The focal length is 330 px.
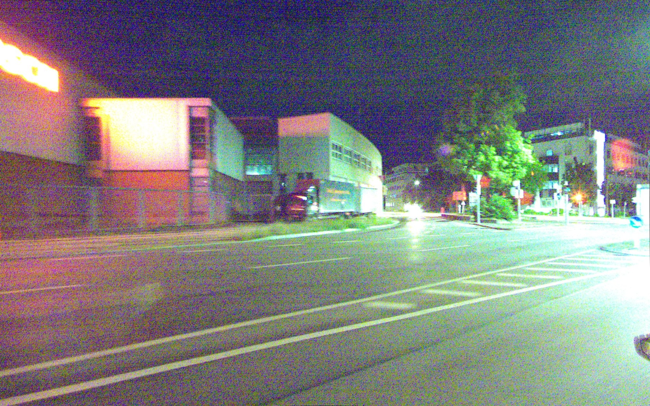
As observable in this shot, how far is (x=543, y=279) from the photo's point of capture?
22.1 ft

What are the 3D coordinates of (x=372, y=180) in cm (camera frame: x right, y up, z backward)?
(771, 412, -5681)

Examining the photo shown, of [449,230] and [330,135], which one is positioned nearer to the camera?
[449,230]

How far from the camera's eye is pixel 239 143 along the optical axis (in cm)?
3873

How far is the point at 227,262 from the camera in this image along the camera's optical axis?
8.20m

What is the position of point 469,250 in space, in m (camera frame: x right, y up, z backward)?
(4.71, -1.43, -11.10)

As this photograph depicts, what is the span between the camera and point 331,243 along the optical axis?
489 inches

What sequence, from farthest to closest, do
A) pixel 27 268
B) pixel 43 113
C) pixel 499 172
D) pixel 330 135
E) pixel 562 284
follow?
pixel 330 135 → pixel 499 172 → pixel 43 113 → pixel 27 268 → pixel 562 284

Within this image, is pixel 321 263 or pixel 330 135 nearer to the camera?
pixel 321 263

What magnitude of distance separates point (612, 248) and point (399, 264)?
27.5 ft

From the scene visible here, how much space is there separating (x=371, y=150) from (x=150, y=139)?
3698 centimetres

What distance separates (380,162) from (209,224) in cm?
5005

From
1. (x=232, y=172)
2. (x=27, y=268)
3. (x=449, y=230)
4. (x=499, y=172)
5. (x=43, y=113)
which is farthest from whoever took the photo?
(x=232, y=172)

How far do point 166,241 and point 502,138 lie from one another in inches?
1215

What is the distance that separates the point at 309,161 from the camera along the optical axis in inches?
1504

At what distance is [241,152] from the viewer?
39.6 m

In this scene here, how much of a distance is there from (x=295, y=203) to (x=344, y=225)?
340 inches

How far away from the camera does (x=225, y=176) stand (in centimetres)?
3192

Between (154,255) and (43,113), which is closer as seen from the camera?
(154,255)

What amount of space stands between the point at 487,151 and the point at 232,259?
2919 centimetres

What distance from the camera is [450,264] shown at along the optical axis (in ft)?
27.9

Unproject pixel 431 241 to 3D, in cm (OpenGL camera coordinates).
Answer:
(420, -141, -1350)

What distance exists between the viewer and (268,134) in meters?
40.6
